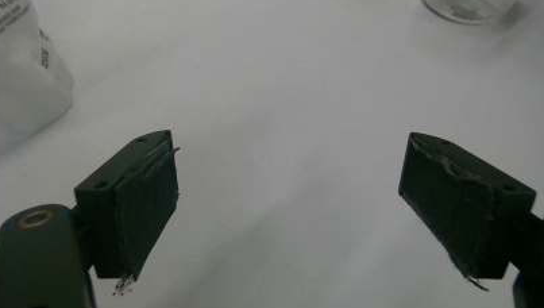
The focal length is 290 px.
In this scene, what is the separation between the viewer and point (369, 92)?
21.5 centimetres

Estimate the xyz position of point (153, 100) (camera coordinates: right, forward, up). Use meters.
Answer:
(-0.079, 0.194, 0.036)

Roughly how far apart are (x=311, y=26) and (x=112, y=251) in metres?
0.244

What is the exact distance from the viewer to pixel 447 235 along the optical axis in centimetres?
8.1

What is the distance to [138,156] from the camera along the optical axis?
83mm

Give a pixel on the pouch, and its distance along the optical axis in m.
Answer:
(16,60), 0.151 m

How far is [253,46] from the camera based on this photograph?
0.236m

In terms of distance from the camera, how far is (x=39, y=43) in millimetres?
173

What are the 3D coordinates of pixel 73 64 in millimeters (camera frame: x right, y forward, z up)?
(-144, 210, 65)

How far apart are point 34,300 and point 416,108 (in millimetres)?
223

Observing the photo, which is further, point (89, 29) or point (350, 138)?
point (89, 29)

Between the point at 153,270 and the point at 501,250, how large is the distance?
0.428ft

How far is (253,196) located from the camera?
16.0 cm

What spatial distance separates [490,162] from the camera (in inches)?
7.34

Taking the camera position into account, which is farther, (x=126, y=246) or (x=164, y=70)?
(x=164, y=70)

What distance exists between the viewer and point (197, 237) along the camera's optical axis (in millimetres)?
144

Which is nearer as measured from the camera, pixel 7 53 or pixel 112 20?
pixel 7 53

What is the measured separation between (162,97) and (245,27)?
103 millimetres
